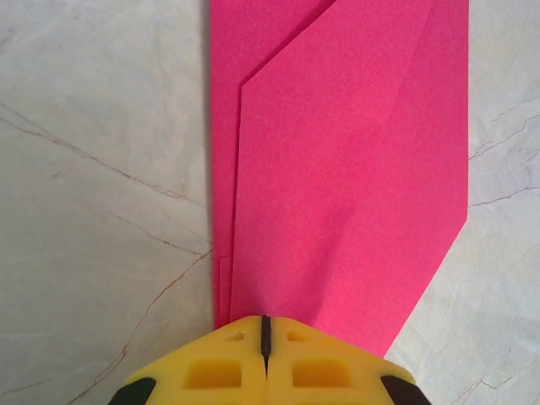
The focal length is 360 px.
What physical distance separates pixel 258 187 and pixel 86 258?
4.1 centimetres

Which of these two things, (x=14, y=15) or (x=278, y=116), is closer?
(x=14, y=15)

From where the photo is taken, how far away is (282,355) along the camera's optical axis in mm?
71

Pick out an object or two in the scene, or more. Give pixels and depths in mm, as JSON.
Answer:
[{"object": "paper plane", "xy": [341, 166], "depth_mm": 99}]

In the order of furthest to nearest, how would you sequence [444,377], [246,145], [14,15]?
[444,377] → [246,145] → [14,15]

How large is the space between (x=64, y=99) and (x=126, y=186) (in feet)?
0.07

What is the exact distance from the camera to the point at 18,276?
6.5 cm

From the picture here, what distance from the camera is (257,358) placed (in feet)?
0.23

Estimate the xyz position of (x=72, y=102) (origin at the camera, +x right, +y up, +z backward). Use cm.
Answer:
(-3.7, 1.9, -6.6)

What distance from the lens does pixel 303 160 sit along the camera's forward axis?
0.301ft

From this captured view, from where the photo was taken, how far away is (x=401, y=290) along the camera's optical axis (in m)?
0.12

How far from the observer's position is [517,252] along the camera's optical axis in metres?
0.16

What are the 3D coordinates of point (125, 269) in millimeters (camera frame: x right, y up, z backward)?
(-31, -14, -75)

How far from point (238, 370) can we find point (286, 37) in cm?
7.6

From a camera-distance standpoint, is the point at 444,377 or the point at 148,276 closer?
the point at 148,276

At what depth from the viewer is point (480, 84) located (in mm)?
131

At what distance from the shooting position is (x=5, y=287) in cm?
6.5

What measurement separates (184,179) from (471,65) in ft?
0.36
